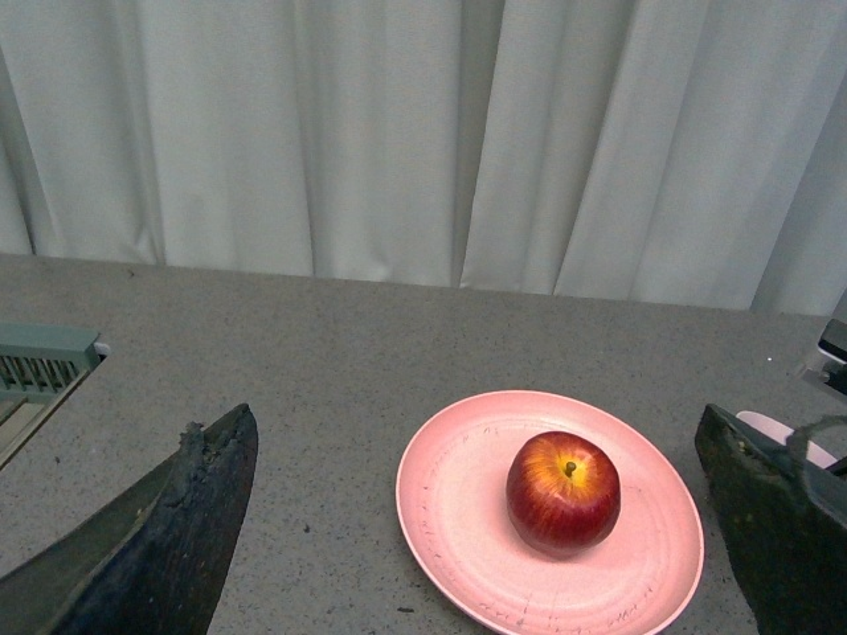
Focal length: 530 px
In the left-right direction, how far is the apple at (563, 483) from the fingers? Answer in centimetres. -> 8.3 right
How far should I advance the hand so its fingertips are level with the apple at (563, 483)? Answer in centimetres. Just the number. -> 17.0
